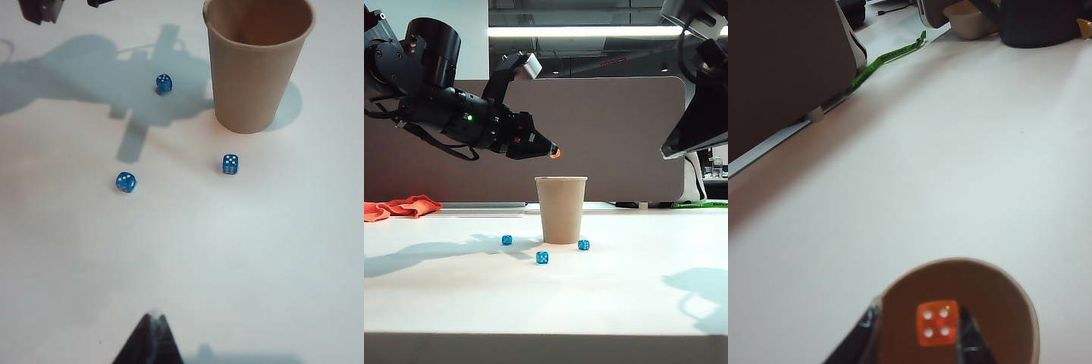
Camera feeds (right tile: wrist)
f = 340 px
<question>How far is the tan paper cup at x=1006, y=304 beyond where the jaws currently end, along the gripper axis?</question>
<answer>I'd say 46 millimetres.</answer>
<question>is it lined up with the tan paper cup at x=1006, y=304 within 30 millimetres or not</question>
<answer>no</answer>
